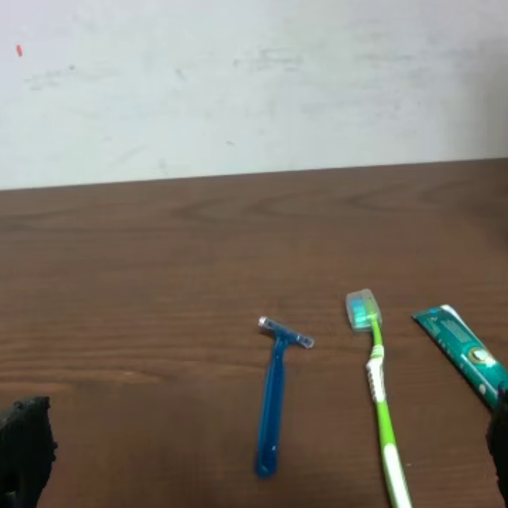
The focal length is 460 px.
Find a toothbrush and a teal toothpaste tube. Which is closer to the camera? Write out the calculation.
Toothbrush: at (363, 311), depth ≈ 35.9 cm
Teal toothpaste tube: at (486, 374), depth ≈ 29.7 cm
Comparison: 29.7 < 35.9
Closer to the camera: teal toothpaste tube
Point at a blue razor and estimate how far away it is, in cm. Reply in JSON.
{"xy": [288, 337], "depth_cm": 34.9}
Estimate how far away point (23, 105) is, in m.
0.54
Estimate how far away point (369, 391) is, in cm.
31.0
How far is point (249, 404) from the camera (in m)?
0.30
